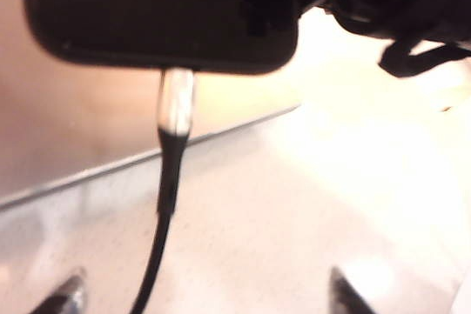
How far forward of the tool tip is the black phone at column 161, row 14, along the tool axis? That'd be 1.7in.
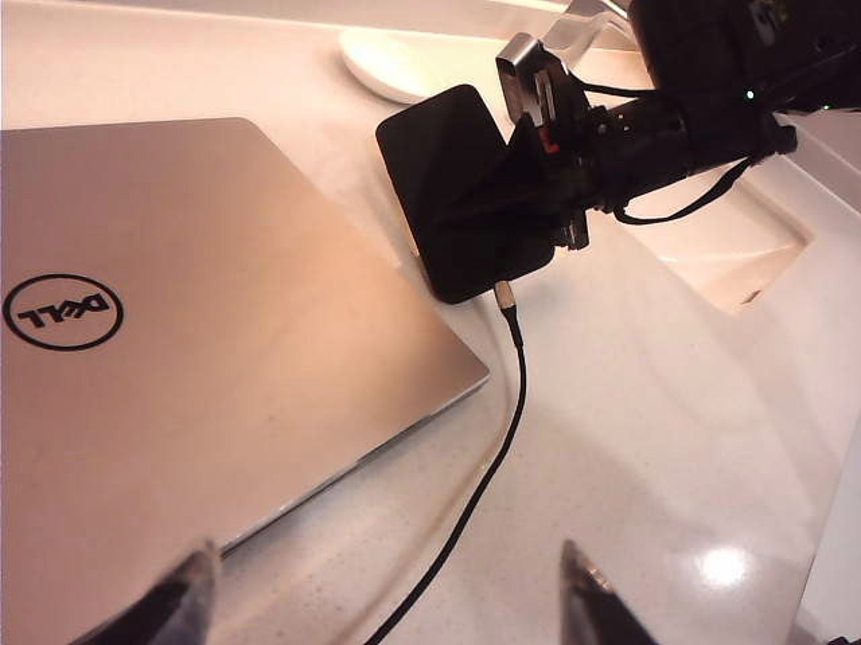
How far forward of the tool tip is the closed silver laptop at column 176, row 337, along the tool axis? That'd be 6.1in.
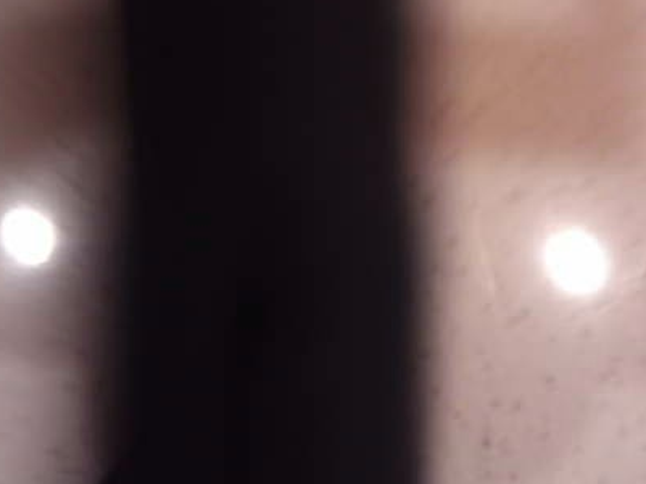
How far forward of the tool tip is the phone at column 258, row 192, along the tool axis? That'd be 1.1in.
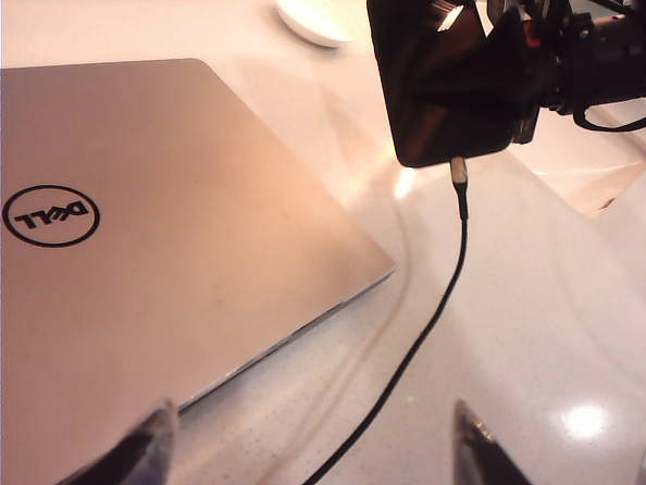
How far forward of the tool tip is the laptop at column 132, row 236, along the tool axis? That'd be 6.0in.
